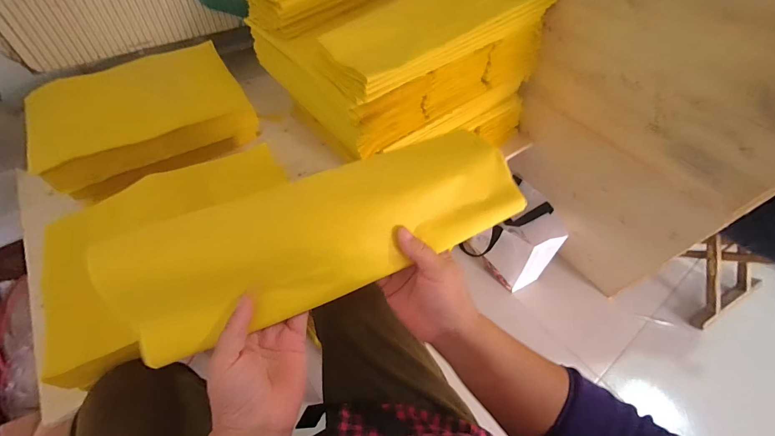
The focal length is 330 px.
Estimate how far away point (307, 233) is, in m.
0.288
